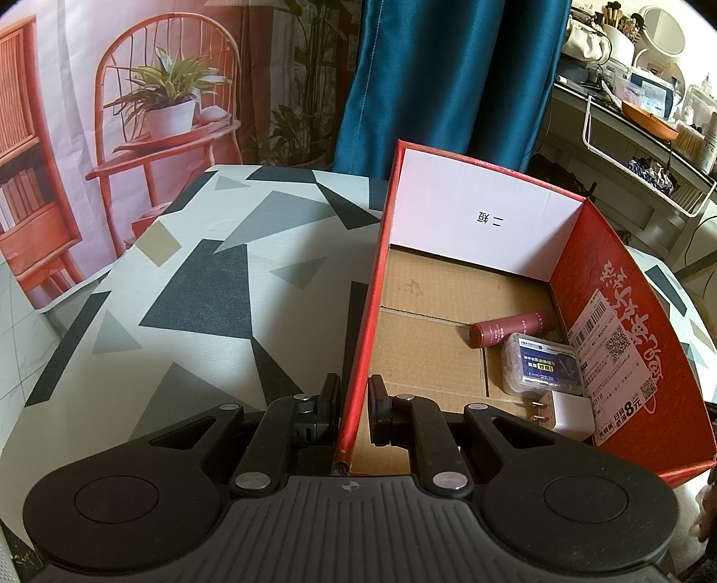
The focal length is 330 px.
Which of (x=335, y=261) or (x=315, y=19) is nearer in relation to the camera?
(x=335, y=261)

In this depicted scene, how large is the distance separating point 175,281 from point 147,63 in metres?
0.689

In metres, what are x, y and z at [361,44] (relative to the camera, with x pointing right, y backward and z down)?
(0.009, -0.319, -0.308)

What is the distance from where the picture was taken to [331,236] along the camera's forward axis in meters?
0.368

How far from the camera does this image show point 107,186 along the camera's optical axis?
0.644m

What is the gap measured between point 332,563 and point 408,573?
0.038 feet

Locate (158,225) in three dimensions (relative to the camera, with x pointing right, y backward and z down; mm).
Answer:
(-241, -356, -91)

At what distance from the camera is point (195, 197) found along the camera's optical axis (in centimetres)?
41.0

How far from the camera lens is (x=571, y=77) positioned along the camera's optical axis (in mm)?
495

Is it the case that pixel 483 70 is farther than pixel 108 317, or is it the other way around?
pixel 483 70

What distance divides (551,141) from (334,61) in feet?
2.543

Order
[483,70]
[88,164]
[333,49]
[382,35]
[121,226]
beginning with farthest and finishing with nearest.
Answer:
[333,49], [121,226], [88,164], [483,70], [382,35]

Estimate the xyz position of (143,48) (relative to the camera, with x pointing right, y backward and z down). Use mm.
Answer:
(-503, -503, -596)

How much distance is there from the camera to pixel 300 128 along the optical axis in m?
1.002

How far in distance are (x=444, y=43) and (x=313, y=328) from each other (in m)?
0.385

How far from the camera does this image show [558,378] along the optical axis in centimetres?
21.7

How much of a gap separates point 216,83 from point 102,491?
3.238 ft

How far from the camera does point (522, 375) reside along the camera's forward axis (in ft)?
0.711

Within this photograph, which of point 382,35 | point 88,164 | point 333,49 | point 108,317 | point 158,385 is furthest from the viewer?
point 333,49

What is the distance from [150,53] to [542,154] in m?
1.230

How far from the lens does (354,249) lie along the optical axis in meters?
0.355

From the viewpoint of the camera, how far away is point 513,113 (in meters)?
0.437

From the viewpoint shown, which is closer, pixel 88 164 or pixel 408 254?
pixel 408 254
